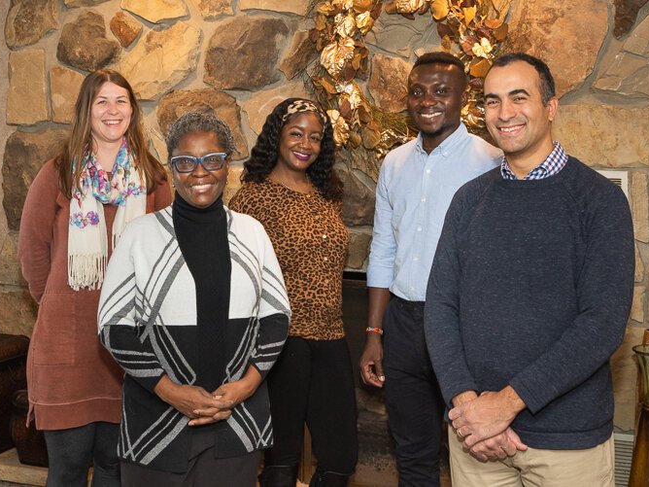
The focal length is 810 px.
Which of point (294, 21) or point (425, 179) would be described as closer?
point (425, 179)

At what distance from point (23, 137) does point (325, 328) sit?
1.72 metres

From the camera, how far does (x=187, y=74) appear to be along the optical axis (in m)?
3.17

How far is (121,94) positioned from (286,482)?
1.24m

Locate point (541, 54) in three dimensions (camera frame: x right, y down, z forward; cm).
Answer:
(71, -62, 266)

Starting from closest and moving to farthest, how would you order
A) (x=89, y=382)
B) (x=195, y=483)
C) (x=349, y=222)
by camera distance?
(x=195, y=483)
(x=89, y=382)
(x=349, y=222)

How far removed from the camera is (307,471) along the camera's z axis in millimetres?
3030

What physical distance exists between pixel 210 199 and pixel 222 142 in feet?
0.50

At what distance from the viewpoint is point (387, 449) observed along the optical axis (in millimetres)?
3042

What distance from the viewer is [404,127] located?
2.85 m

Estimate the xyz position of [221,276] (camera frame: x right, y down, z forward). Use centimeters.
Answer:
(-24, 8, 187)

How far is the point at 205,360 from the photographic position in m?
1.86

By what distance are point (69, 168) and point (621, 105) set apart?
1.73 m

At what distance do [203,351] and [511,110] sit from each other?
0.87m

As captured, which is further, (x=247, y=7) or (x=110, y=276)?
(x=247, y=7)

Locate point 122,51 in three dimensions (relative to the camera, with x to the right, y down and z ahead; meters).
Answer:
(-0.80, -0.76, 3.24)

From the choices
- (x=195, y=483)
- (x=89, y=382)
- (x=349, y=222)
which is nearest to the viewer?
(x=195, y=483)

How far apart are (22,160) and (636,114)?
93.4 inches

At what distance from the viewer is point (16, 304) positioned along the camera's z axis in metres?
3.41

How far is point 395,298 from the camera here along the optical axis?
7.86ft

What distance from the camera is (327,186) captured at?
2.60 m

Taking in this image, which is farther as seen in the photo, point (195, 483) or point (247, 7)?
point (247, 7)

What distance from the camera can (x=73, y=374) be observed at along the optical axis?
2.31m
